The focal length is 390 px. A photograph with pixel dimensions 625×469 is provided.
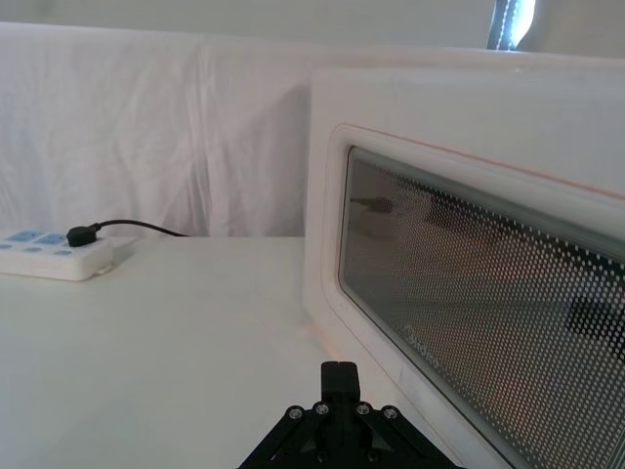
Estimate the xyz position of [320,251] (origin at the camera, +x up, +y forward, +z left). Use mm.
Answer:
(-16, 369, -4)

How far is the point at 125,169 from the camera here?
2.056 ft

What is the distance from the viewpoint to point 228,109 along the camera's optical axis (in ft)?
2.013

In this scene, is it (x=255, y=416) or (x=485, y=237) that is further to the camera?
(x=255, y=416)

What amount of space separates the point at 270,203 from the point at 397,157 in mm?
441

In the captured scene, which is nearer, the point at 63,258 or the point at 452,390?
the point at 452,390

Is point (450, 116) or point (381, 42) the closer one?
point (450, 116)

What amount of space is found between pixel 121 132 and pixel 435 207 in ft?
1.810

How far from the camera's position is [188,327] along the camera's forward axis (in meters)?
0.395

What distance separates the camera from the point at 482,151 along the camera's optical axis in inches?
7.32

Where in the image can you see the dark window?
(470, 292)

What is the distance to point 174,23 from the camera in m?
0.755

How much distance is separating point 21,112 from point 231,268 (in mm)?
411

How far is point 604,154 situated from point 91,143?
0.667 meters

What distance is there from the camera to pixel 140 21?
0.731m

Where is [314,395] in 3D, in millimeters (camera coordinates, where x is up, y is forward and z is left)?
(-131, 316, 1)

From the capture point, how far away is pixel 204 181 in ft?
2.123

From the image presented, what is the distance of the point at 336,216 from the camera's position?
34.3 centimetres
